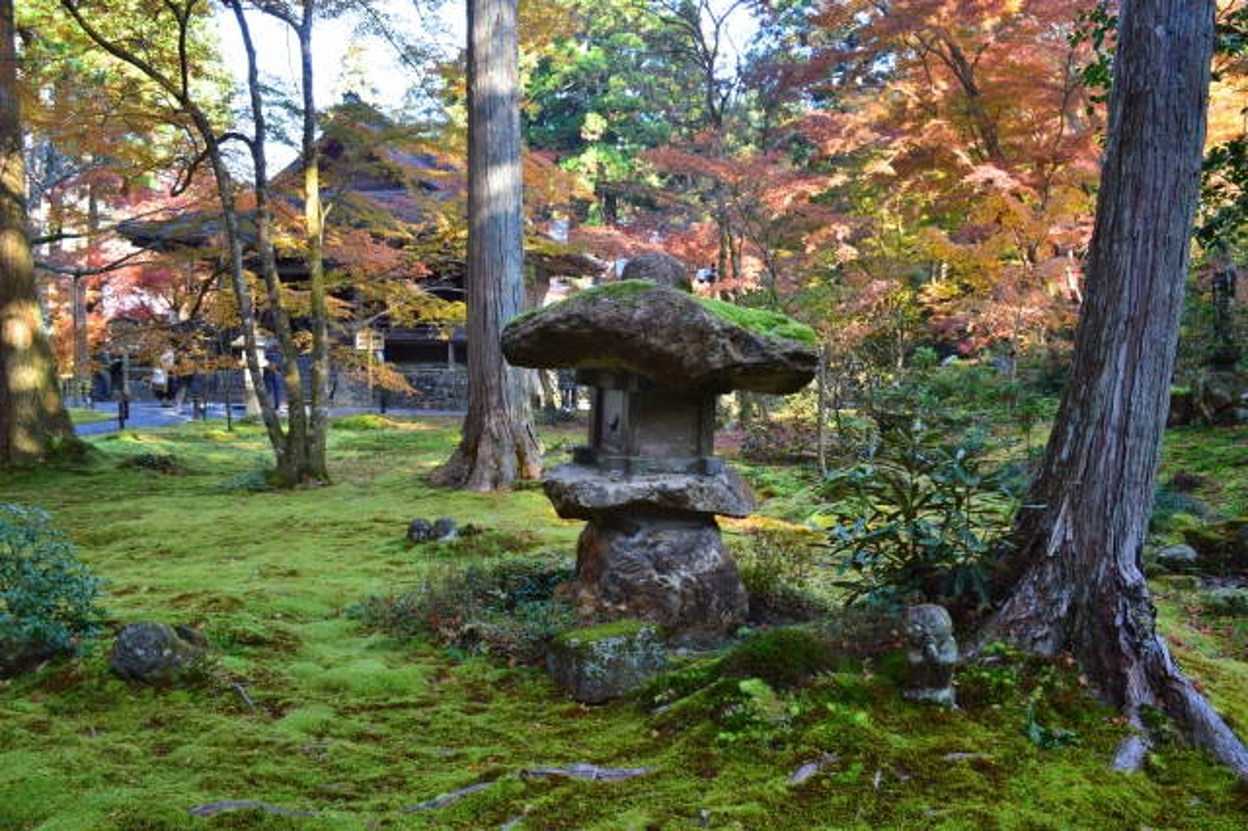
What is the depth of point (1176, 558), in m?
6.312
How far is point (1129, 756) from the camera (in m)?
2.972
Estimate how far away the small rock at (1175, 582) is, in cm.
593.8
